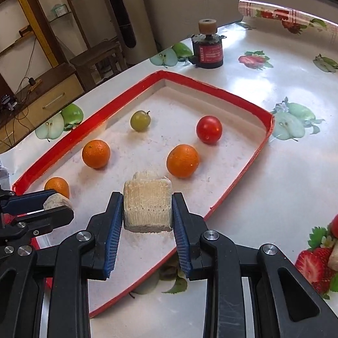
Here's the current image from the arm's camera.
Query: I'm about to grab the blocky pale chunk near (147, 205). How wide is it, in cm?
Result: In reality, the blocky pale chunk near (147, 205) is 2.7 centimeters wide.
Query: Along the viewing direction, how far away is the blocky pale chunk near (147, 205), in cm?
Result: The blocky pale chunk near (147, 205) lies at roughly 10.8 centimeters from the camera.
